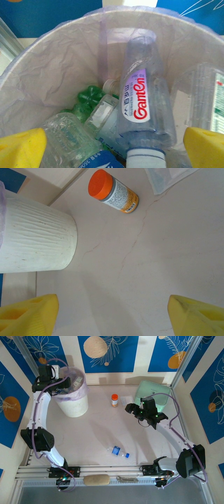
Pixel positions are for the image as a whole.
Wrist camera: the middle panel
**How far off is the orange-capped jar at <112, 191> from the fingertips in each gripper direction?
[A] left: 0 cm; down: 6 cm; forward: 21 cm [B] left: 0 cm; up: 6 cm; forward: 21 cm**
B

